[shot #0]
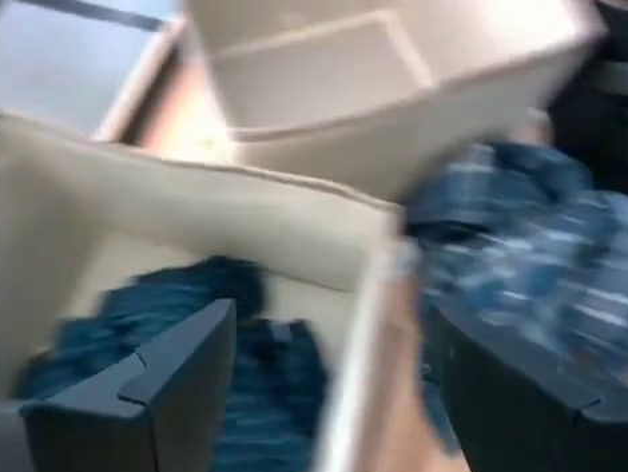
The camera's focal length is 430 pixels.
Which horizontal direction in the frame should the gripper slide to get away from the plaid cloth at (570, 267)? left
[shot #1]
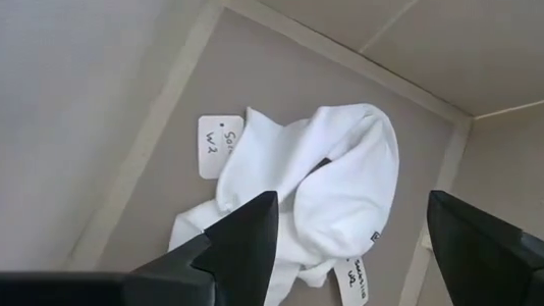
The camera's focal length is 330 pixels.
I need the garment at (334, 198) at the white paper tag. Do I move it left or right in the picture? left
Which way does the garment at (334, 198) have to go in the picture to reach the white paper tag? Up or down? up
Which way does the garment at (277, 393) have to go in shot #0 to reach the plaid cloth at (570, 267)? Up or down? up
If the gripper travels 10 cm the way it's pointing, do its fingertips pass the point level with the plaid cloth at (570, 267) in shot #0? No
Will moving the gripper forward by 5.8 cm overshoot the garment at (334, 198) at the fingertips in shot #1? No
